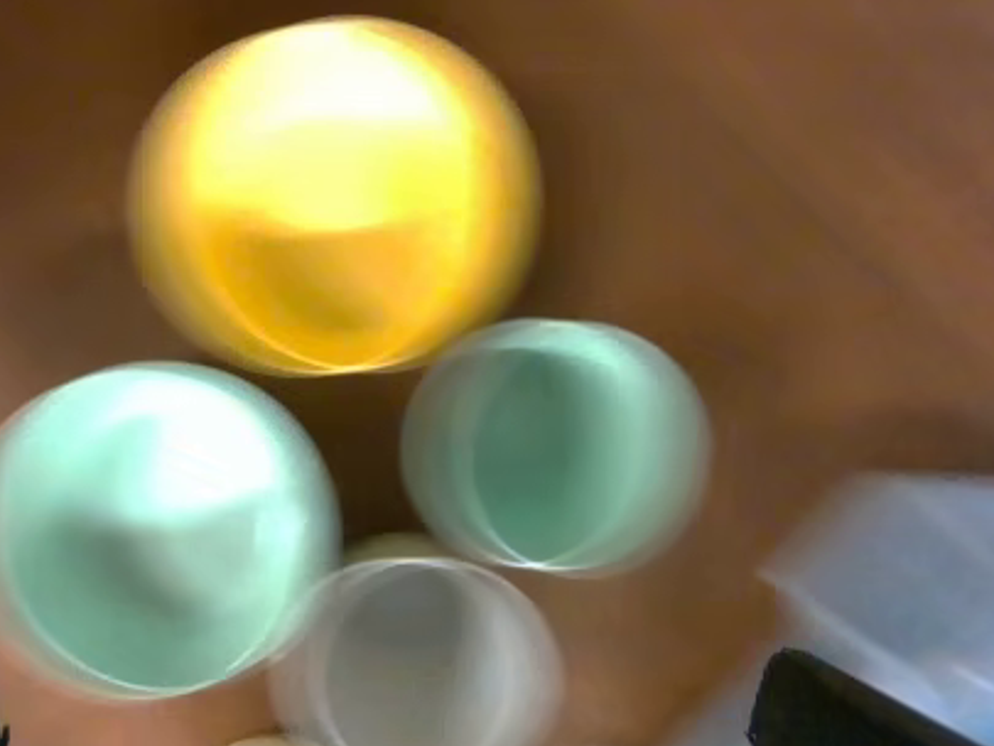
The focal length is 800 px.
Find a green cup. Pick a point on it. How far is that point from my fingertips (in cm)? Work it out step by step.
Where the fingertips would meet: at (378, 698), depth ≈ 9.5 cm
Green cup: at (150, 523), depth ≈ 33.3 cm
Forward = object depth - fingertip depth = 33.3 - 9.5 = 23.8 cm
Right of the fingertips ≈ -9.7 cm
Down from the fingertips ≈ 1.1 cm
Distance = √(forward² + right² + down²) = √(23.8² + (-9.7)² + 1.1²) = 25.7 cm
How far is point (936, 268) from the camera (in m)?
0.34
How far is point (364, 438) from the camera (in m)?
0.33
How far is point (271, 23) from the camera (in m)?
0.32
